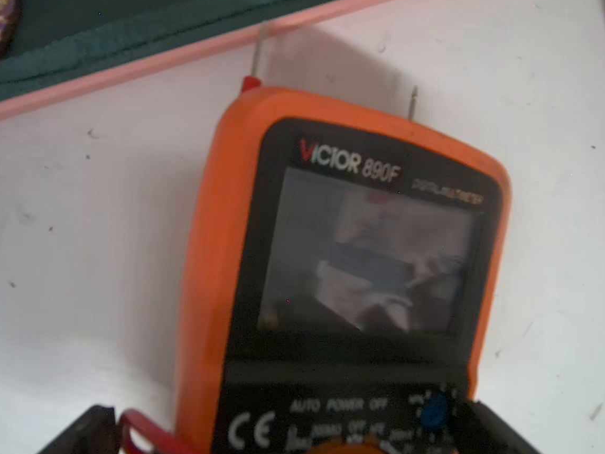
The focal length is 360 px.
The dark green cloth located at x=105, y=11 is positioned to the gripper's left.
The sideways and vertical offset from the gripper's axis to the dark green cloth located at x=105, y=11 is 58 mm left and 91 mm up.
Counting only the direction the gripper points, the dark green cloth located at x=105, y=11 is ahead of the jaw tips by 66 mm.
